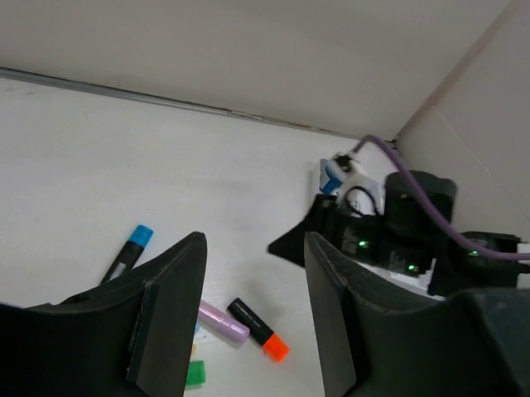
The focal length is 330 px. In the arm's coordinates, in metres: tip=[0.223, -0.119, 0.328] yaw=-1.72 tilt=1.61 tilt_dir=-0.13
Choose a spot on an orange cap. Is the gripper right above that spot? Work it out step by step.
Orange cap: at (275, 347)
Where the gripper would land: (158, 387)
Gap right in the image ≈ 0.143 m
Gap up in the image ≈ 0.058 m
Image right, in the arm's axes = (cos(yaw), sin(yaw)) = (cos(-1.72), sin(-1.72)) = (-0.149, -0.989)
Image up, in the arm's axes = (-sin(yaw), cos(yaw)) = (0.989, -0.149)
Move = gap right × image right + gap up × image up = 0.143 × (-0.149, -0.989) + 0.058 × (0.989, -0.149) = (0.036, -0.150) m
Target = tip + move = (0.223, -0.119) + (0.036, -0.150) = (0.259, -0.269) m
Length of the move = √(0.036² + (-0.150)²) = 0.154 m
Lined up (within 0.02 m)? 0.154 ≥ 0.02, so no
